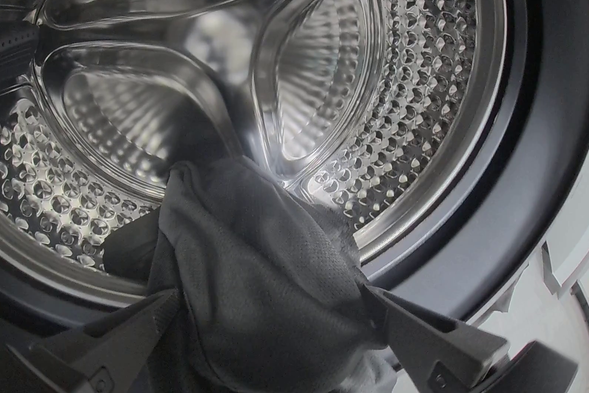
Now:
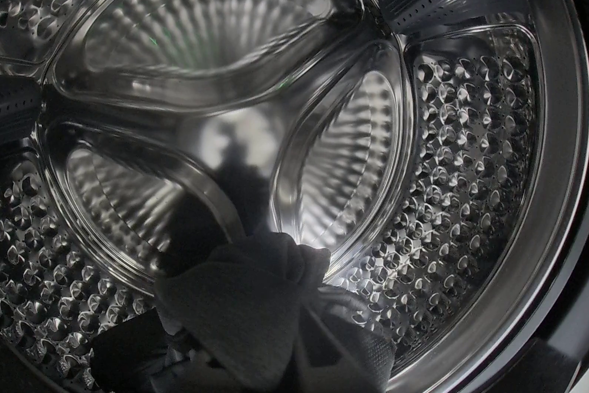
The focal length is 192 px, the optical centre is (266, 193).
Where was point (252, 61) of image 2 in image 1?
out of view
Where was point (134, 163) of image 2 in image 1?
[126, 72]
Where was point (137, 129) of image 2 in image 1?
[128, 39]
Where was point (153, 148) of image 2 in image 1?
[143, 53]
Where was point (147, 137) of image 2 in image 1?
[137, 44]
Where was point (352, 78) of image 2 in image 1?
out of view
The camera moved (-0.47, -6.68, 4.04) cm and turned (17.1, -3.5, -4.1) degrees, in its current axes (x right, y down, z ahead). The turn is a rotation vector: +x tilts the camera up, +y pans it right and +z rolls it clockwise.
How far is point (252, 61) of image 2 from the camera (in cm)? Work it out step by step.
Same point in image 1: out of view, so can't triangulate
Estimated depth ≈ 16.4 cm
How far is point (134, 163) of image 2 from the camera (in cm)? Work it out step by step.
Same point in image 1: (126, 72)
Lens distortion: too large to triangulate
Estimated depth ≈ 18.7 cm
